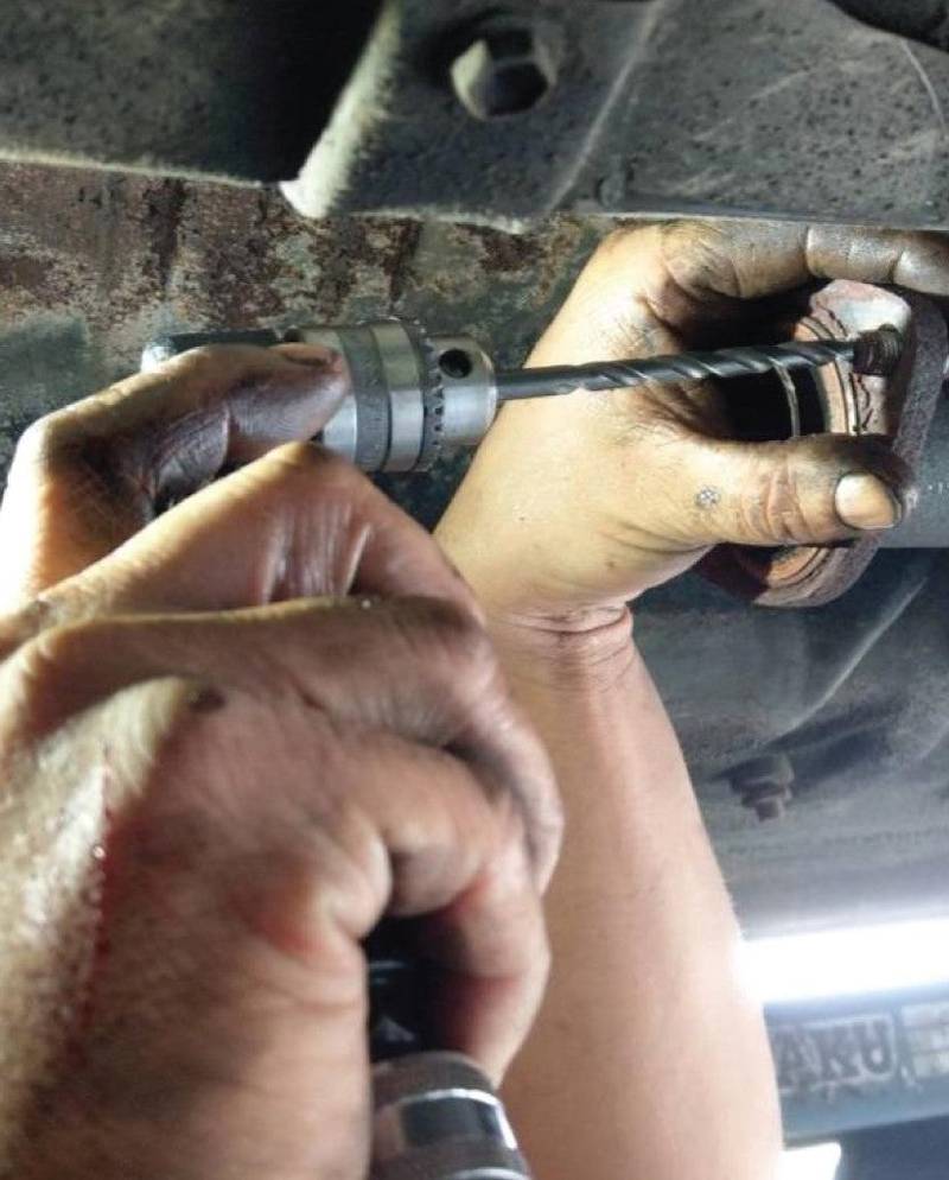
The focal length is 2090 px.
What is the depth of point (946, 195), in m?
0.376
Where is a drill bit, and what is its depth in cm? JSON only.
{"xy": [707, 365], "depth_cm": 51.5}
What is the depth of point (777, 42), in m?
0.345
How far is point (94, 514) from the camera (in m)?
0.413
